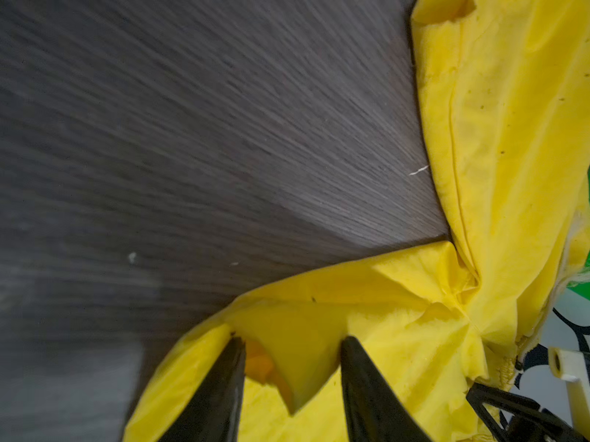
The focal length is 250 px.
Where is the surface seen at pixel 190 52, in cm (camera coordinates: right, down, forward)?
(-3.2, -4.9, 7.4)

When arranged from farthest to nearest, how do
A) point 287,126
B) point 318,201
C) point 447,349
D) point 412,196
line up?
point 447,349 > point 412,196 > point 318,201 > point 287,126

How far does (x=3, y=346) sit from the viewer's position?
0.072 metres

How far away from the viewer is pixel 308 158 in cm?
10.8

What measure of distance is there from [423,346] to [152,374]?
192mm

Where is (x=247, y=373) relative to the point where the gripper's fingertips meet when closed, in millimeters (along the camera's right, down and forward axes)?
(-16, 7, 1)

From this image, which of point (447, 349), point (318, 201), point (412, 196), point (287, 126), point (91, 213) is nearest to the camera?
point (91, 213)

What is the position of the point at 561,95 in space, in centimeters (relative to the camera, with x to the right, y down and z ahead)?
(19.6, -8.7, 18.3)

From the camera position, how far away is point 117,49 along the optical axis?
6.5 centimetres

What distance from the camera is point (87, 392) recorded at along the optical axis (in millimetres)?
88

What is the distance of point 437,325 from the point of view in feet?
0.638

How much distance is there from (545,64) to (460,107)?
9.1cm

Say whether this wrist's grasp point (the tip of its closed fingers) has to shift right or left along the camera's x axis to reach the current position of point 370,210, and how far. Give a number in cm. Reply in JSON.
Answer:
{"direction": "right", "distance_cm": 4.5}

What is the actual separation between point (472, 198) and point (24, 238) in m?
0.232

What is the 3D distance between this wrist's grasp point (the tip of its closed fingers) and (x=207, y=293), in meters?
0.039

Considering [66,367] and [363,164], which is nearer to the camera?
[66,367]

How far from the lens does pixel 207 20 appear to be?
0.074 meters

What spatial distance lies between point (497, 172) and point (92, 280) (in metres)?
0.260

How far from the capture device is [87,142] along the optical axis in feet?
0.222

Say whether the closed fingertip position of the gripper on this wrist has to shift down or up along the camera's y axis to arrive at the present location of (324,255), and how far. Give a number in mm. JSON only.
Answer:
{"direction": "up", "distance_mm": 31}

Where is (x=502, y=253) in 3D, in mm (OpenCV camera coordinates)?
(207, 30, 251)

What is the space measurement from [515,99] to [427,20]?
0.377ft

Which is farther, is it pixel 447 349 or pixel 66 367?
pixel 447 349

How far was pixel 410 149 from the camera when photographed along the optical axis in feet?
0.463

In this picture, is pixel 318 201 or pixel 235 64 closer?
pixel 235 64

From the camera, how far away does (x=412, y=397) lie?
0.226m
